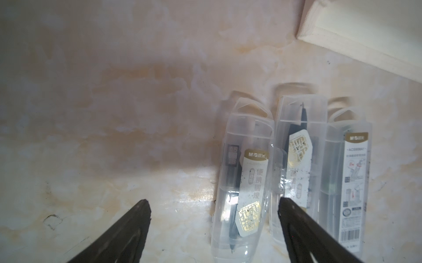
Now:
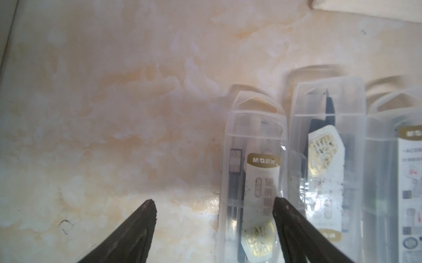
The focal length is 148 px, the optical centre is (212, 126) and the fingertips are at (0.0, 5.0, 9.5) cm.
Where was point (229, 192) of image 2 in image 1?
[226, 181]
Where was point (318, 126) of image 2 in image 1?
[296, 130]
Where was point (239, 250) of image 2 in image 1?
[231, 228]
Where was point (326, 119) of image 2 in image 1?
[301, 124]
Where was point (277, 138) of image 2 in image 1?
[267, 137]
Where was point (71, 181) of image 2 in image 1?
[63, 174]
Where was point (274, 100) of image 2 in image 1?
[265, 107]
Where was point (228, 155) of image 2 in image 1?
[227, 150]
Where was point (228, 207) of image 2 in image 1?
[225, 193]
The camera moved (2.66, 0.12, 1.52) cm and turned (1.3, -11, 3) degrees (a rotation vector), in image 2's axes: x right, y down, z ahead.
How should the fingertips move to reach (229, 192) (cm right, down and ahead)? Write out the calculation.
In image 1: (226, 181)
Lens distortion: small
Corrected for the turn = (226, 181) rotated by (-1.3, 11, -3) degrees = (259, 186)
Disparity in x = 259 − 229 = 30 px
Pixels from centre = 259 − 212 = 47 px
Depth = (focal length × move right − pixels from centre × move ahead) ÷ disparity = (148 × 2.66 − 47 × 1.52) ÷ 30 = (393.68 − 71.44) ÷ 30 = 322.24 ÷ 30 = 10.7 cm
Right of the camera ≈ 1.2 cm
Down from the camera ≈ 4.6 cm
From the fingertips = (right, down, depth) − fingertips = (1.2, 4.6, 10.7) − (0.0, 5.0, 9.5) = (1.2, -0.4, 1.2) cm
Is that point where the fingertips would close? maybe
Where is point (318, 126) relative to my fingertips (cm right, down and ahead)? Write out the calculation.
In image 1: (296, 130)
Lens distortion: small
Corrected for the turn = (296, 130) rotated by (-1.3, 11, -3) degrees = (339, 128)
Disparity in x = 339 − 318 = 21 px
Pixels from centre = 339 − 212 = 127 px
Depth = (focal length × move right − pixels from centre × move ahead) ÷ disparity = (148 × 2.66 − 127 × 1.52) ÷ 21 = (393.68 − 193.04) ÷ 21 = 200.64 ÷ 21 = 9.6 cm
Right of the camera = (x − centre x) × depth ÷ focal length = (318 − 212) × 9.6 ÷ 148 = 6.9 cm
Down from the camera = (y − centre y) × depth ÷ focal length = (126 − 126) × 9.6 ÷ 148 = 0.0 cm
From the fingertips = (right, down, depth) − fingertips = (6.9, 0.0, 9.6) − (0.0, 5.0, 9.5) = (6.9, -5.0, 0.1) cm
Is that point where the fingertips would close? no
